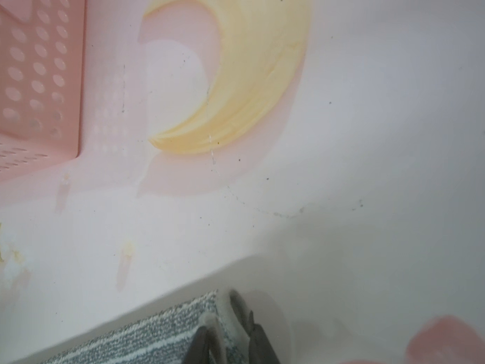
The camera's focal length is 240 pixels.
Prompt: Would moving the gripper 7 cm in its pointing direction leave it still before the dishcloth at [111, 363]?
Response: No.

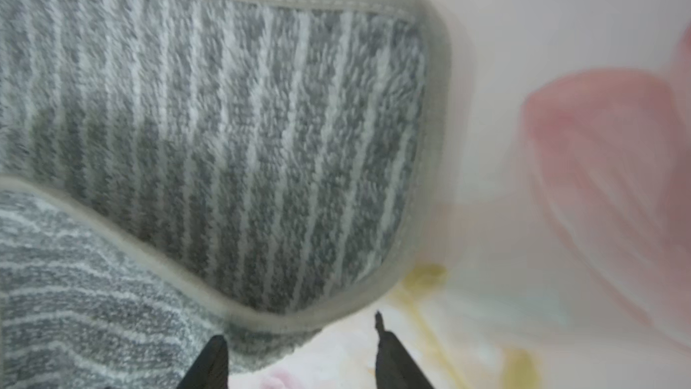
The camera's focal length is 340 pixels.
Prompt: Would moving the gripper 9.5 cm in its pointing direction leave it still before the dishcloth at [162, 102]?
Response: No.

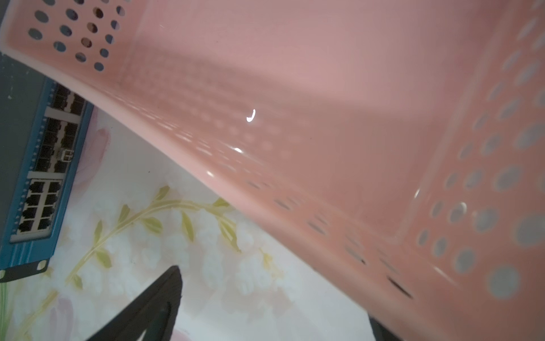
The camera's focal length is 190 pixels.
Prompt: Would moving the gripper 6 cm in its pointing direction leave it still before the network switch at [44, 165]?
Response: Yes.

